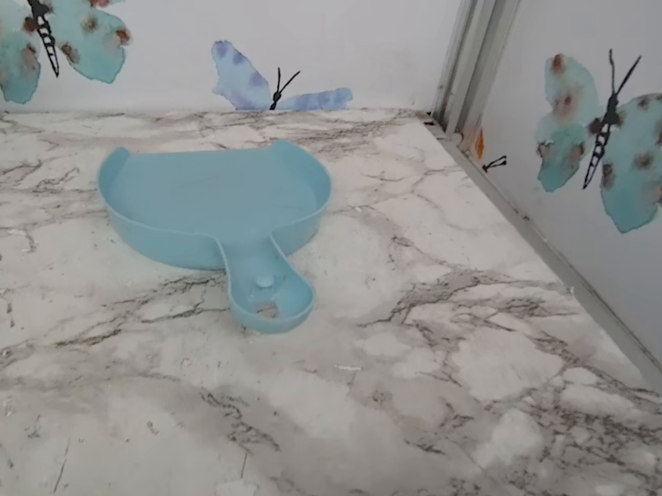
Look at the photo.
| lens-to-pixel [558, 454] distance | 24 cm |
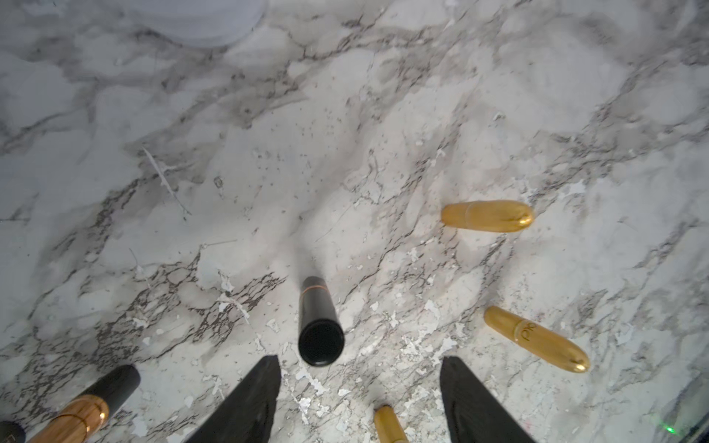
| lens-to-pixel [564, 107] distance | 22 cm |
